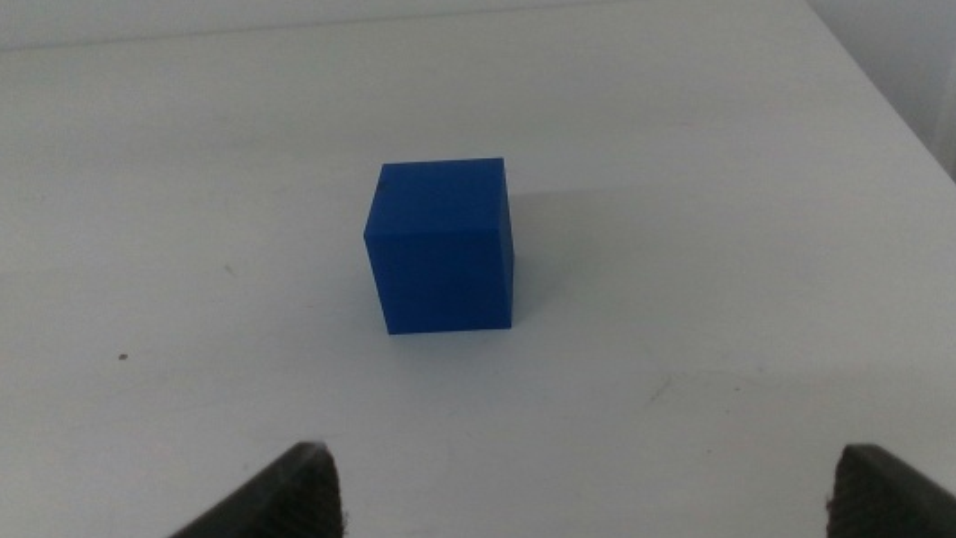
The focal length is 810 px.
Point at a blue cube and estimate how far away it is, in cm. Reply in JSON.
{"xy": [438, 233], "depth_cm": 30.0}
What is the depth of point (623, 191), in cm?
40.6
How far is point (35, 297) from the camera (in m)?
0.367
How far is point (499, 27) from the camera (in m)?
0.584
